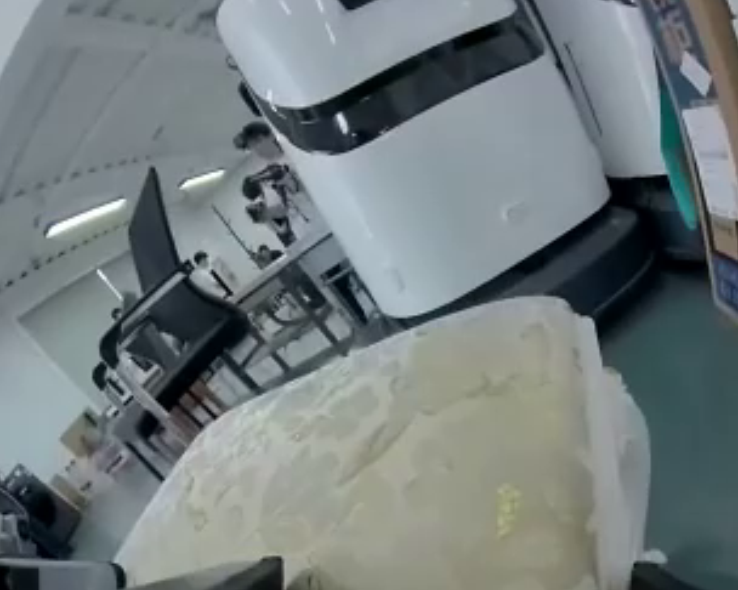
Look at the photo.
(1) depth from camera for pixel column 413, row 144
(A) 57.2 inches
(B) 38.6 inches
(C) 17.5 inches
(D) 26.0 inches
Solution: D
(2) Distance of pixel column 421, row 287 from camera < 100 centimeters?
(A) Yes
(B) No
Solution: A
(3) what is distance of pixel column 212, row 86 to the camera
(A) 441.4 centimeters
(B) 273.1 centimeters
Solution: A
